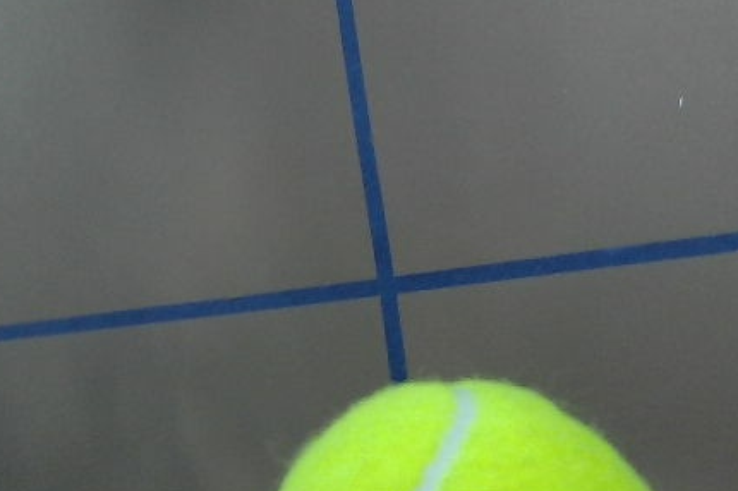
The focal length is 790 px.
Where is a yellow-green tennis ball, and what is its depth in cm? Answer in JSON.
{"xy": [440, 474], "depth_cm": 10.1}
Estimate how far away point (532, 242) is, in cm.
45.7
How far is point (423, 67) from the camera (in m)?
0.485
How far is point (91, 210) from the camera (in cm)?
53.2
